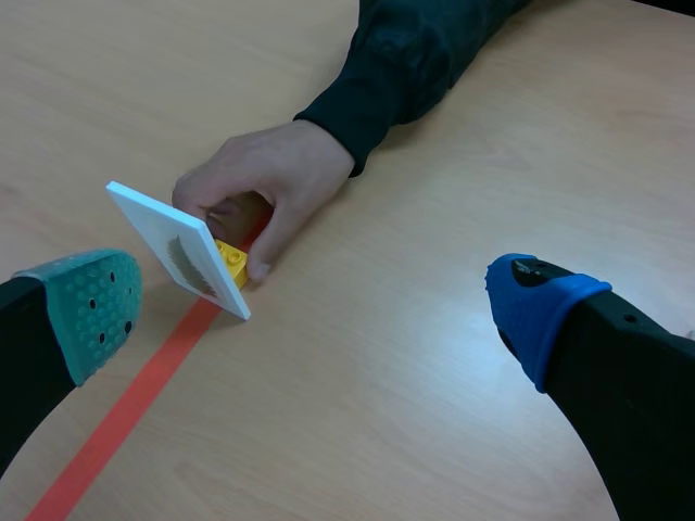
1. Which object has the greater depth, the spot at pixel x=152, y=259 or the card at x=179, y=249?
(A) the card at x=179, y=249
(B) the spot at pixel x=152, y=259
(B)
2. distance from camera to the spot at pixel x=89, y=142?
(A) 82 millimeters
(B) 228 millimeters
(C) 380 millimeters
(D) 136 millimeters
(C)
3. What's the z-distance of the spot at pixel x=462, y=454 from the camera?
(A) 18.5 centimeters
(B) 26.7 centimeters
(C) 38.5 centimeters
(B)
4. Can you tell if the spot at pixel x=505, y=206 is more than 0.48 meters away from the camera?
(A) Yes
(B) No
(B)
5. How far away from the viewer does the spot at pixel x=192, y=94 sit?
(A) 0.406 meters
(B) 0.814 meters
(A)
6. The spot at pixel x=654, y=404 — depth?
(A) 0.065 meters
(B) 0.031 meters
(A)
